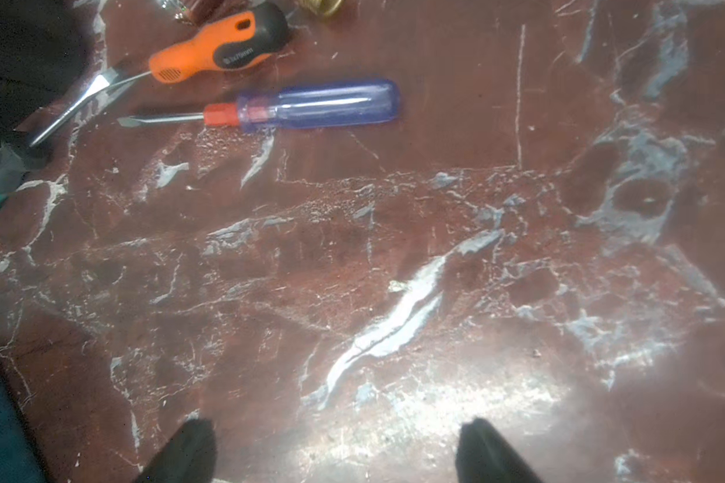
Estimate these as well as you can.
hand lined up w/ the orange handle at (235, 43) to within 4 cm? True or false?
false
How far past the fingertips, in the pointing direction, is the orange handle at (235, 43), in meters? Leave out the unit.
0.149
